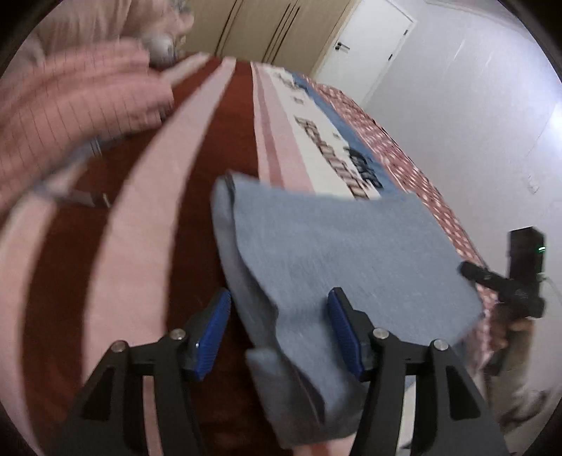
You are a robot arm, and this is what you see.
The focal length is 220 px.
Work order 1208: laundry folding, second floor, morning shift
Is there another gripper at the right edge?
Yes, a black one.
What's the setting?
On a bed in a room
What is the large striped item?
Blanket
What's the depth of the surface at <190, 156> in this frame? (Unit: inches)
Depth: 9 in.
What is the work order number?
The work order number is 1208.
